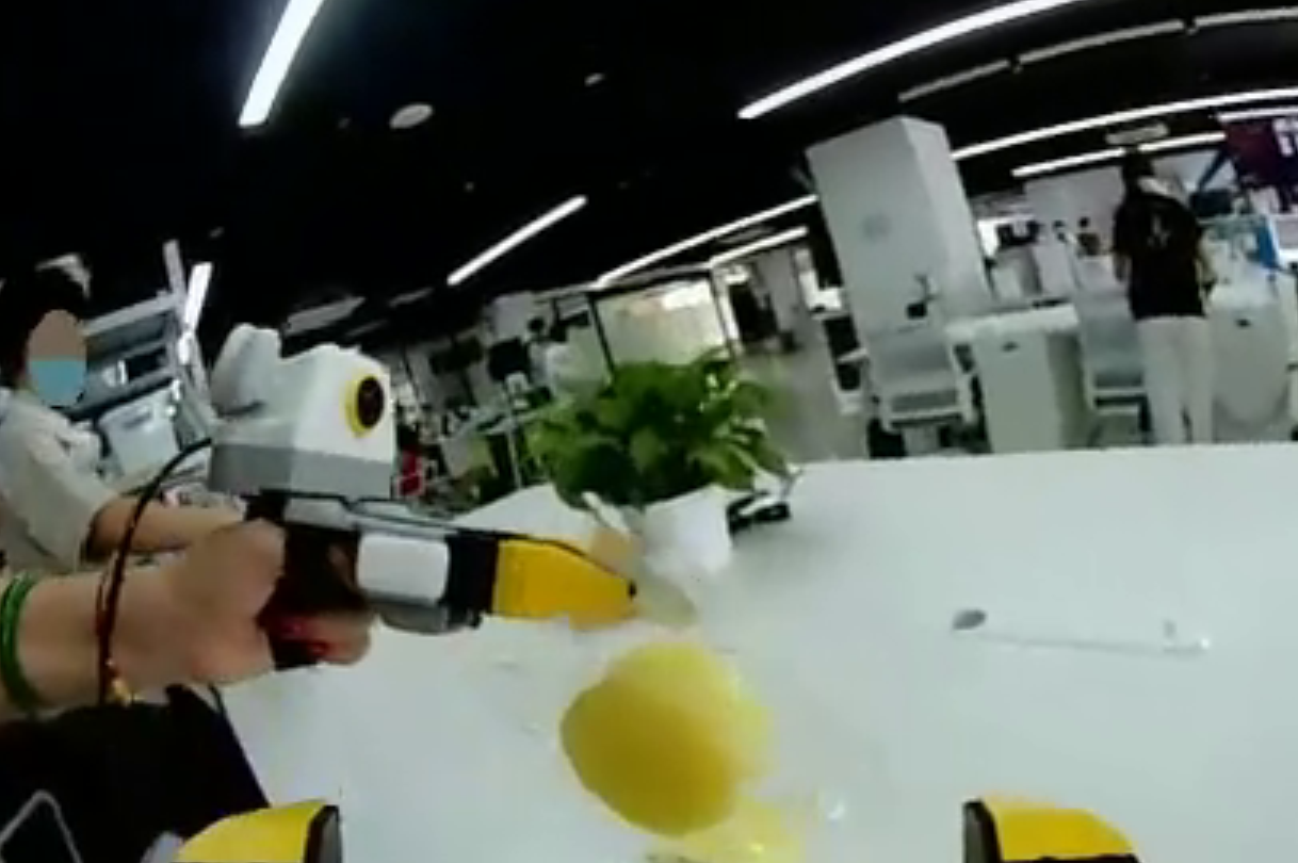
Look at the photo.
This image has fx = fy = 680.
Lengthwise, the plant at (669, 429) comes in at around 0.333m.
